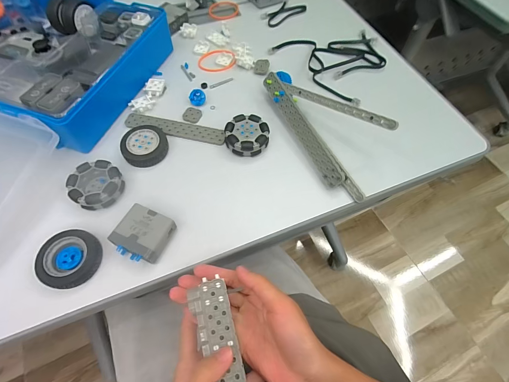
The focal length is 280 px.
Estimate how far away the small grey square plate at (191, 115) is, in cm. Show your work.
Opposite edges: (182, 115), (202, 115)
True span ~ 3.0 cm
Apparent span = 202 - 182 = 20 px
Distance = focal length * true span / apparent span = 280 * 3.0 / 20 = 42.0 cm
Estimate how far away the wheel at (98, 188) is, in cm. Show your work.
Opposite edges: (65, 185), (125, 185)
True span ~ 7.4 cm
Apparent span = 125 - 65 = 60 px
Distance = focal length * true span / apparent span = 280 * 7.4 / 60 = 34.5 cm
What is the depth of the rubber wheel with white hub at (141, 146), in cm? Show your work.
Opposite edges: (119, 146), (168, 146)
True span ~ 6.7 cm
Apparent span = 168 - 119 = 49 px
Distance = focal length * true span / apparent span = 280 * 6.7 / 49 = 38.3 cm
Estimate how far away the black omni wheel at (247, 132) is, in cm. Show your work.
Opposite edges: (223, 132), (270, 132)
True span ~ 6.5 cm
Apparent span = 270 - 223 = 47 px
Distance = focal length * true span / apparent span = 280 * 6.5 / 47 = 38.7 cm
